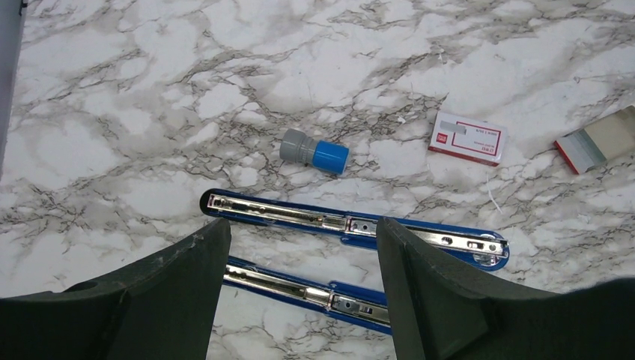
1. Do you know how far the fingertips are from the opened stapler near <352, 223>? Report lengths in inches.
5.9 in
